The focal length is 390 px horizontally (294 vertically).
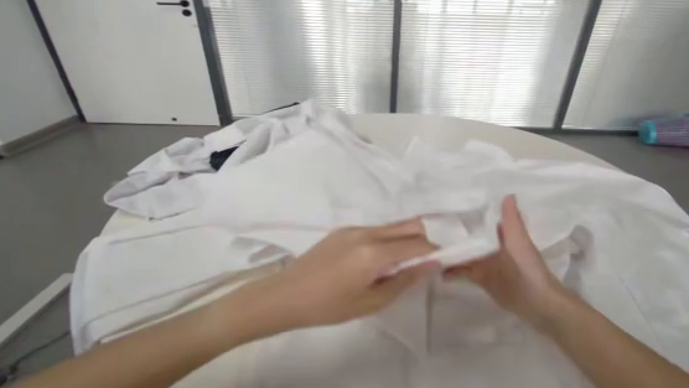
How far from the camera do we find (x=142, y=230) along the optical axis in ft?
1.785

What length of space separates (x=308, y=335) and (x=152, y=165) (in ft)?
1.572

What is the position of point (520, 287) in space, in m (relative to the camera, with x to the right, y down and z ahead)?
(0.151, 0.103, 0.354)

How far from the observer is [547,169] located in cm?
62.2

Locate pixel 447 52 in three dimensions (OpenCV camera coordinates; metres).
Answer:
(1.303, -2.360, 4.524)

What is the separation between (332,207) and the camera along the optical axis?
42.3 centimetres

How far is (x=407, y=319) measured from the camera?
0.392 m

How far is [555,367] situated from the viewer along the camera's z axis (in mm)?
359

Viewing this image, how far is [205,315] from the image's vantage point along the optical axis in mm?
302

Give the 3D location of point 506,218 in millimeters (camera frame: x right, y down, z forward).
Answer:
(147, 29, 358)

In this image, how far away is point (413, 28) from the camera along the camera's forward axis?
4384 mm

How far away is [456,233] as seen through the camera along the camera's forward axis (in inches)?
14.67

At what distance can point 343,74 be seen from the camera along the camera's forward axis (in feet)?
17.385
